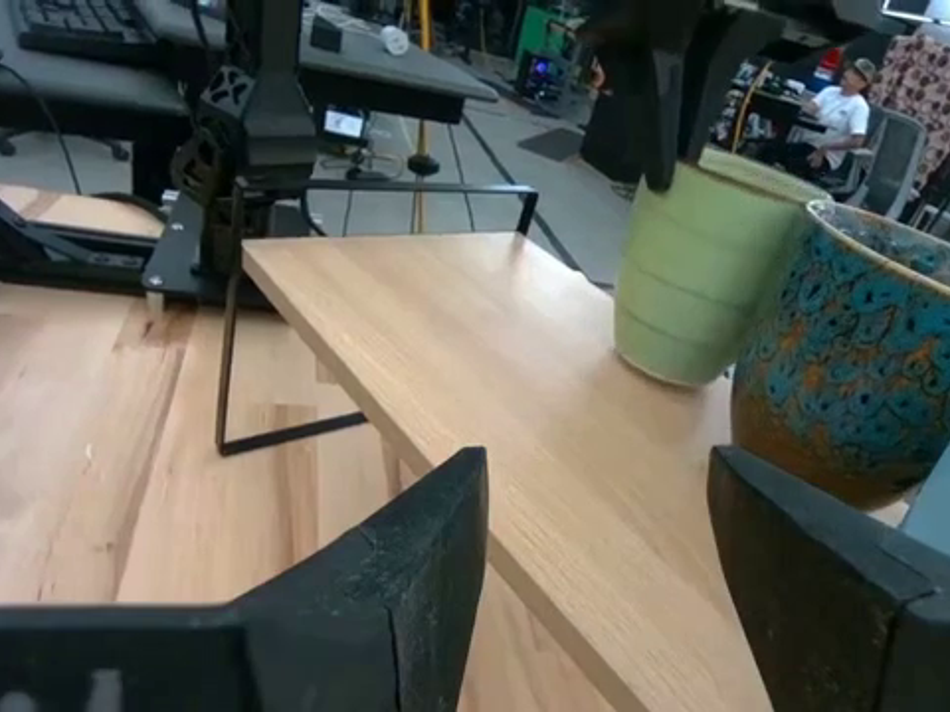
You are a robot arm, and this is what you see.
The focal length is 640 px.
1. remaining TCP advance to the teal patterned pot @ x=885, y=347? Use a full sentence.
Counting only the direction the gripper points, the teal patterned pot @ x=885, y=347 is ahead of the jaw tips by 4.0 in.
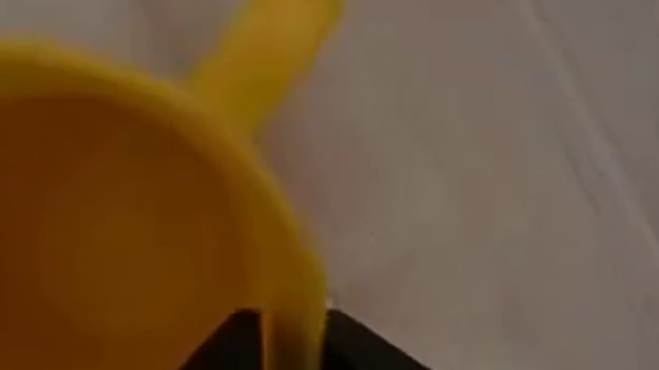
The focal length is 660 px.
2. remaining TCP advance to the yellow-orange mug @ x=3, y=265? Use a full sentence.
Counting only the direction the gripper points, the yellow-orange mug @ x=3, y=265 is ahead of the jaw tips by 1.5 in.
